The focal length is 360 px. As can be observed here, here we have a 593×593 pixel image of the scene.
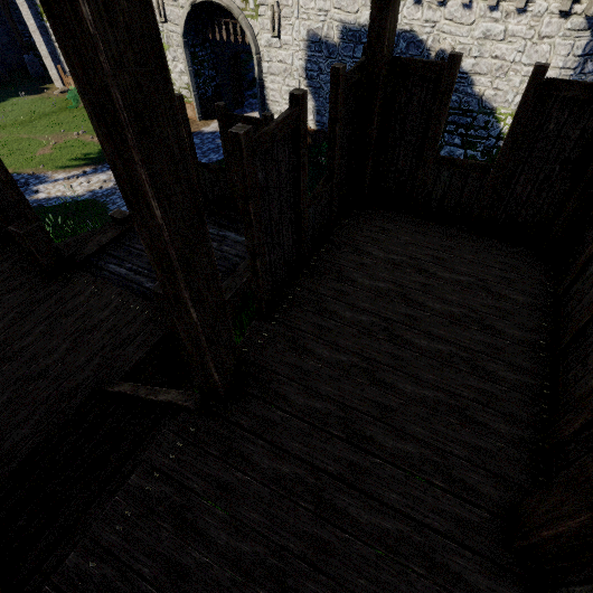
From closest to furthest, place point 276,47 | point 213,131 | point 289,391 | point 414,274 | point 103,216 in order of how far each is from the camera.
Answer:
point 289,391, point 414,274, point 103,216, point 276,47, point 213,131

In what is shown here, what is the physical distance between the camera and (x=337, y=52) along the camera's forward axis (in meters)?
17.3

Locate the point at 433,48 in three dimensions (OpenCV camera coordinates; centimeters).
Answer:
(602, -1080, 1536)

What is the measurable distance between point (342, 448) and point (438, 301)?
2.24 meters

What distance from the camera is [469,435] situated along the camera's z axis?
3.31 m

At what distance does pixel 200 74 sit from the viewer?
75.0ft

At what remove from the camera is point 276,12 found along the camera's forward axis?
57.0 ft

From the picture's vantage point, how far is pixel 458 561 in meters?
2.68

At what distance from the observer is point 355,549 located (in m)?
2.75

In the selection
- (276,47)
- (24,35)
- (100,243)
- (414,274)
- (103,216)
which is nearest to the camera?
(414,274)

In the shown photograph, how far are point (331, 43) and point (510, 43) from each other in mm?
7874

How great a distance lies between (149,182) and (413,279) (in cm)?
373

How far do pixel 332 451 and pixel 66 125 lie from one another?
28.3 meters

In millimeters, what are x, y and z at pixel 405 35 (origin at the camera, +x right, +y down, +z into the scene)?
(4842, -11489, 15547)

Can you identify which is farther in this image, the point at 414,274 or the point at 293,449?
the point at 414,274

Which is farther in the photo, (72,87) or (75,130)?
(72,87)

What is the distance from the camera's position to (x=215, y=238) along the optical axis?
7375 millimetres

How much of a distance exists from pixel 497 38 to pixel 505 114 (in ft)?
9.87

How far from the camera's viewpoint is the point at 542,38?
530 inches

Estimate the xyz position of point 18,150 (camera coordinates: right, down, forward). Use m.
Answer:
(-16.06, -8.44, 21.39)

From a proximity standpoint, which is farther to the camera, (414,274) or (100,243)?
(100,243)

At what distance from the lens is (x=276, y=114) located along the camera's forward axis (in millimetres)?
21137

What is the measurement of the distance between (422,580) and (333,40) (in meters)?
20.4
